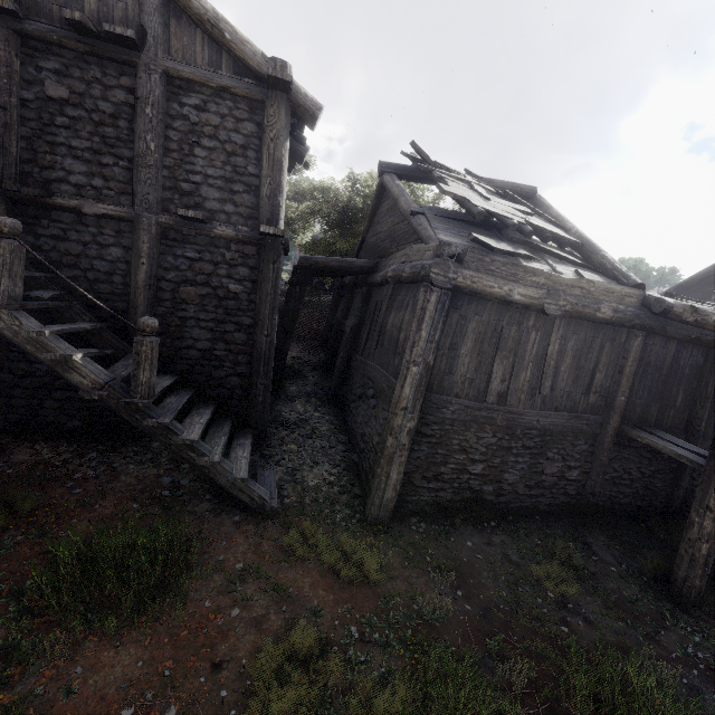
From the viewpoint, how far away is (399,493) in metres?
7.15

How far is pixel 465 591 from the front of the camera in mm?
5719

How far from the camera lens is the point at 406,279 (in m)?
7.82

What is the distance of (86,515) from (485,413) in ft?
23.9

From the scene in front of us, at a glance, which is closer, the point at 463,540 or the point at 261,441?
the point at 463,540

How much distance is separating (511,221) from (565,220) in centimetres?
315

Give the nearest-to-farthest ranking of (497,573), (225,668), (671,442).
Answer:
1. (225,668)
2. (497,573)
3. (671,442)

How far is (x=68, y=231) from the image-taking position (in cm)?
699

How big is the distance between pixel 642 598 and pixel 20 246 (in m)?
11.5

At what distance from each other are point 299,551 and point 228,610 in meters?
1.31

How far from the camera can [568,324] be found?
7531 mm

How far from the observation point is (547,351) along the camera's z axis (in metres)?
7.43

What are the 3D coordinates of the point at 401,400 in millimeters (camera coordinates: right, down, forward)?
(820, 799, 6641)

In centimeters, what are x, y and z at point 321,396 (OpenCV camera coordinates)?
(-116, 124, 1147)

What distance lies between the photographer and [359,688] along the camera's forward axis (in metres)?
3.87

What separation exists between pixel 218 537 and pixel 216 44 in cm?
933

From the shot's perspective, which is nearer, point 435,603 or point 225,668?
point 225,668

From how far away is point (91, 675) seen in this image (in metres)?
3.70

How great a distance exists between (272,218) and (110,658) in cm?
734

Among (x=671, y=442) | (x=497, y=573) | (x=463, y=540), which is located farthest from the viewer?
(x=671, y=442)

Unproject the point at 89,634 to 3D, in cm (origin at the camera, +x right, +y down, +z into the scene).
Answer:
(-305, 315, 407)

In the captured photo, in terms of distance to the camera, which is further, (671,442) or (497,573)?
(671,442)

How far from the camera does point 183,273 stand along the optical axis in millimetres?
7559
